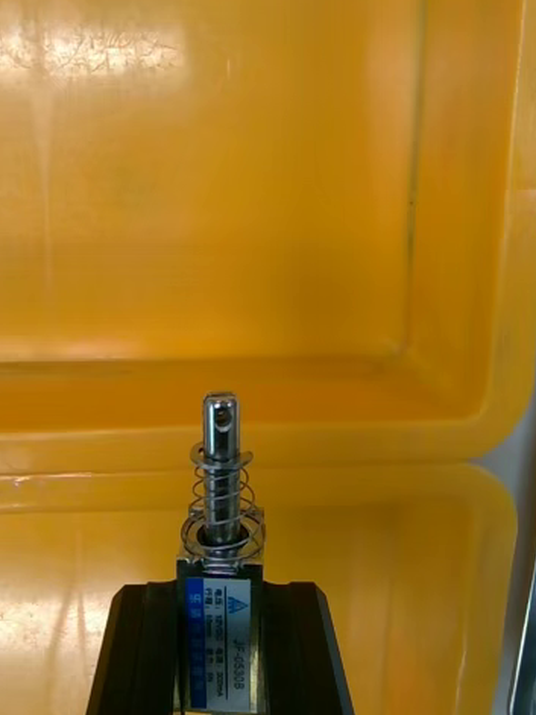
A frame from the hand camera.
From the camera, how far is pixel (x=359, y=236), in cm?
I'd say 25.3cm.
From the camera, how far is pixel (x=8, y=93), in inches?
Roughly 8.6in from the viewpoint.
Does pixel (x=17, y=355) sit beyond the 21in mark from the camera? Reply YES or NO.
NO
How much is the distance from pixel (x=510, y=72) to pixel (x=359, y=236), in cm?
roughly 8.7cm
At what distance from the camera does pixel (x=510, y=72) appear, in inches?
That's 7.2in.
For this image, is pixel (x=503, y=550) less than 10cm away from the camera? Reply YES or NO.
NO
